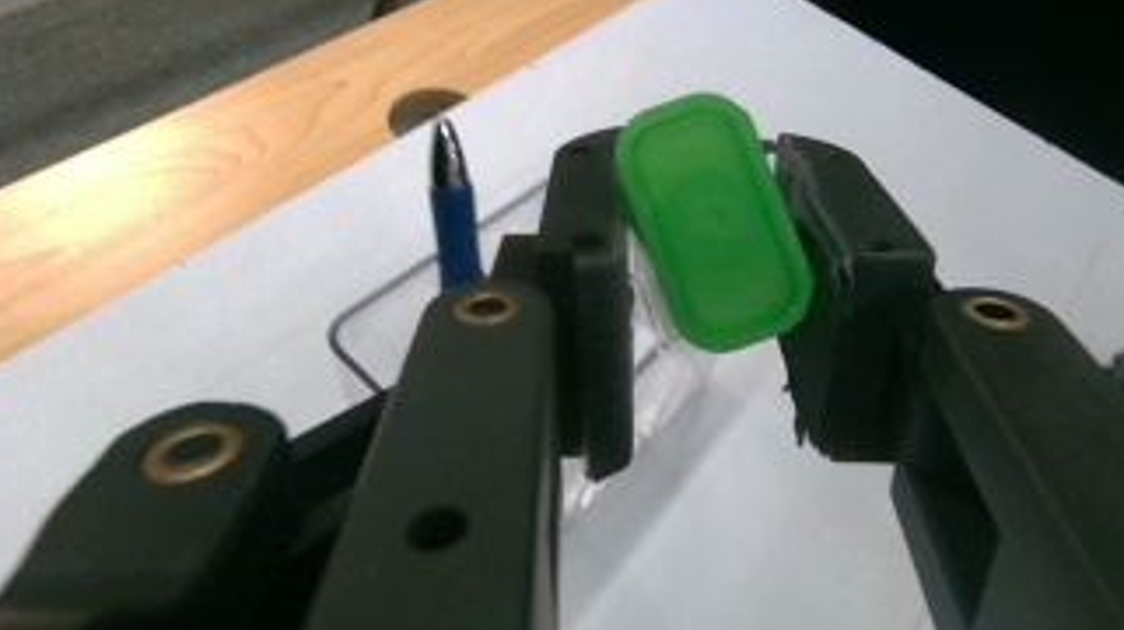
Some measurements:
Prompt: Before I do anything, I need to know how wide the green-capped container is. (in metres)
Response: about 0.018 metres

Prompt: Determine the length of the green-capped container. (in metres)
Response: about 0.032 metres

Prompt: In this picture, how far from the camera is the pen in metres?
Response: about 0.187 metres

